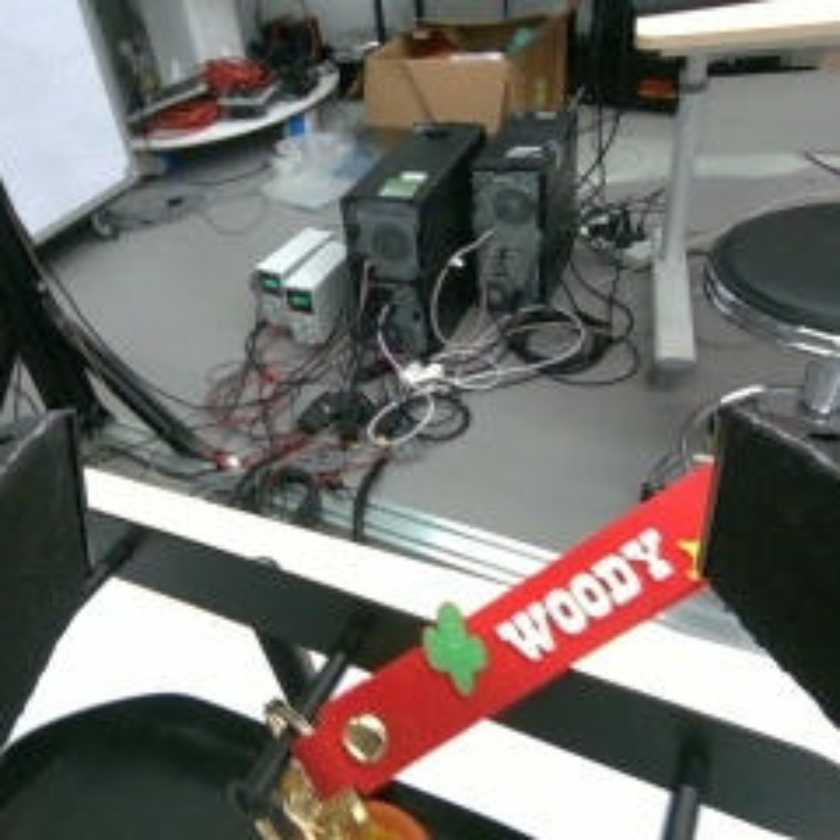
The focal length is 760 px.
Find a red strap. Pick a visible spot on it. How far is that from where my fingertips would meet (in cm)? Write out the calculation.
Where the fingertips would meet: pixel (374, 463), depth ≈ 11.2 cm
Red strap: pixel (491, 656), depth ≈ 13.1 cm
Ahead = object depth - fingertip depth = 13.1 - 11.2 = 1.9 cm
Right of the fingertips ≈ 2.2 cm
Down from the fingertips ≈ 3.5 cm
Distance = √(ahead² + right² + down²) = √(1.9² + 2.2² + 3.5²) = 4.5 cm
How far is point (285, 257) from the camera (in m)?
1.727
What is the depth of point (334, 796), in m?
0.133
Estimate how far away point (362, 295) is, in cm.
154.3
